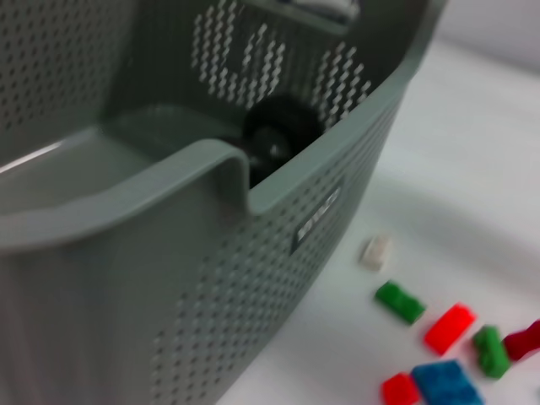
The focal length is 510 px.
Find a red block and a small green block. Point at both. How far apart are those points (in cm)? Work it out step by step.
Red block: pixel (458, 318), depth ≈ 33.7 cm
Small green block: pixel (391, 295), depth ≈ 35.5 cm
Gap across the image ≈ 4.1 cm
Depth gap = 35.5 - 33.7 = 1.8 cm
Straight-line distance = sqrt(gap across the image^2 + depth gap^2) = sqrt(4.1^2 + 1.8^2) = 4.5 cm
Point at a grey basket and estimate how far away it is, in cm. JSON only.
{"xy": [153, 272], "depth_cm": 14.9}
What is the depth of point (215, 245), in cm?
17.5
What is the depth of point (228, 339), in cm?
23.3
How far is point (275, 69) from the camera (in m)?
0.44
